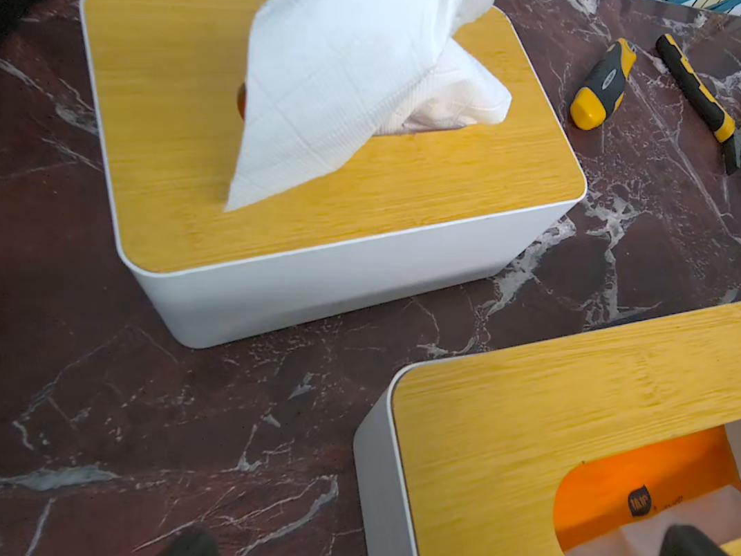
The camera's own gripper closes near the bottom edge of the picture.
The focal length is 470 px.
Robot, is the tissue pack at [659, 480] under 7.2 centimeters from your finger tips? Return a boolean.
False

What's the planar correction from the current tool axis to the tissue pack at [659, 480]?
Right by 9.8 centimeters, down by 7.8 centimeters

